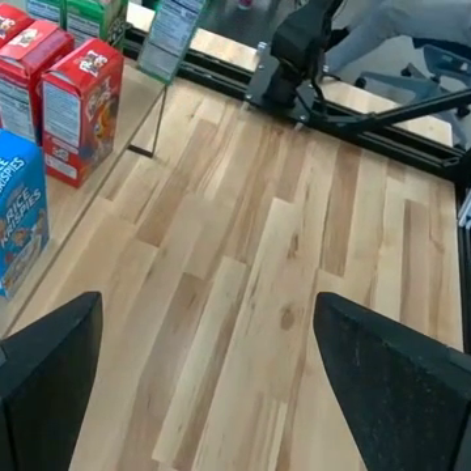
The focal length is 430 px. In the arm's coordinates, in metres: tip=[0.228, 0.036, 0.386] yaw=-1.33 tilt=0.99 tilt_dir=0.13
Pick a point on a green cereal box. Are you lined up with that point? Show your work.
Green cereal box: pixel (98, 24)
Where the gripper would land if lowered straight down: below the picture
Gap right in the picture ≈ -0.068 m
Gap up in the picture ≈ 0.383 m
Picture right, in the arm's axes = (cos(yaw), sin(yaw)) = (cos(-1.33), sin(-1.33)) = (0.238, -0.971)
Picture up, in the arm's axes = (-sin(yaw), cos(yaw)) = (0.971, 0.238)
Move = gap right * picture right + gap up * picture up = -0.068 * (0.238, -0.971) + 0.383 * (0.971, 0.238) = (0.356, 0.157) m
Goal = tip + move = (0.228, 0.036) + (0.356, 0.157) = (0.584, 0.193) m
Distance to move = sqrt(0.356^2 + 0.157^2) = 0.389 m
Lined up (within 0.02 m)? 0.389 >= 0.02, so no
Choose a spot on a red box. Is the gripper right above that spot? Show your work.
Red box: pixel (81, 83)
Where the gripper would land if lowered straight down: below the picture
Gap right in the picture ≈ -0.069 m
Gap up in the picture ≈ 0.258 m
Picture right, in the arm's axes = (cos(yaw), sin(yaw)) = (cos(-1.33), sin(-1.33)) = (0.238, -0.971)
Picture up, in the arm's axes = (-sin(yaw), cos(yaw)) = (0.971, 0.238)
Move = gap right * picture right + gap up * picture up = -0.069 * (0.238, -0.971) + 0.258 * (0.971, 0.238) = (0.234, 0.128) m
Goal = tip + move = (0.228, 0.036) + (0.234, 0.128) = (0.462, 0.164) m
Distance to move = sqrt(0.234^2 + 0.128^2) = 0.267 m
Lined up (within 0.02 m)? 0.267 >= 0.02, so no
